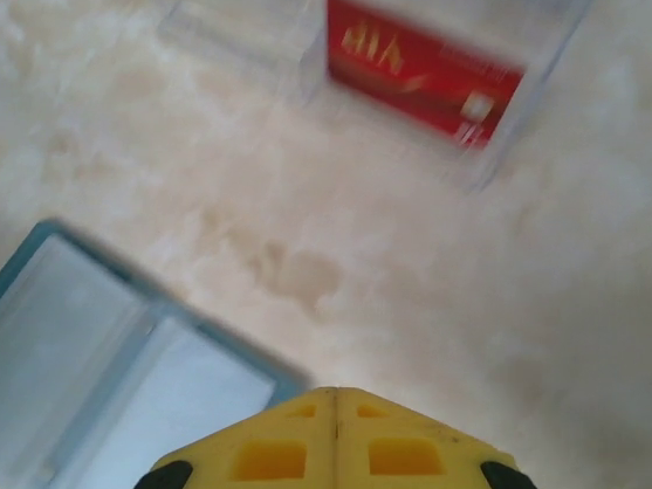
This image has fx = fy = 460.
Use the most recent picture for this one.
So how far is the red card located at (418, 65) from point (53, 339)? 0.201 meters
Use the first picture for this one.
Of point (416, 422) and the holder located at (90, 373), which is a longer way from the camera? the holder located at (90, 373)
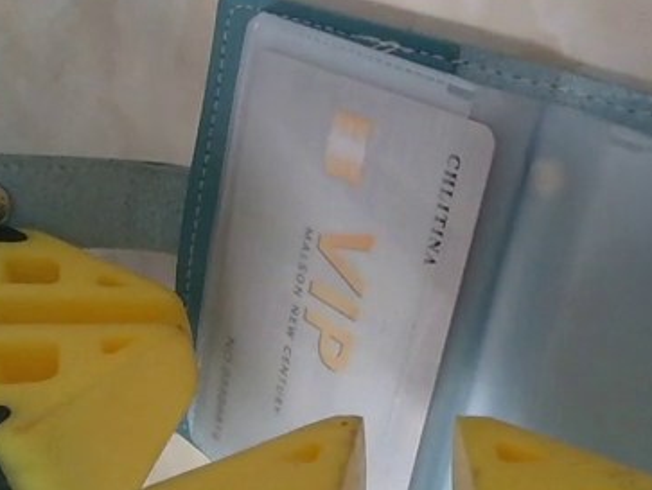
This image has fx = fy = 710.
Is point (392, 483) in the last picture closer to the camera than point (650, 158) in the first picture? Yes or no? yes
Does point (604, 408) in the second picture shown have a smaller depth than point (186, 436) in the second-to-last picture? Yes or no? yes
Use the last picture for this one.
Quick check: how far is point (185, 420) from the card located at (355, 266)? 0.068 meters
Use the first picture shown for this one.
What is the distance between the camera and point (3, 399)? 0.204 meters
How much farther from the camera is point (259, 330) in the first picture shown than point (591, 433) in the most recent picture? 0.112 meters
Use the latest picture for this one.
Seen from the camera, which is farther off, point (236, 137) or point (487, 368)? point (236, 137)
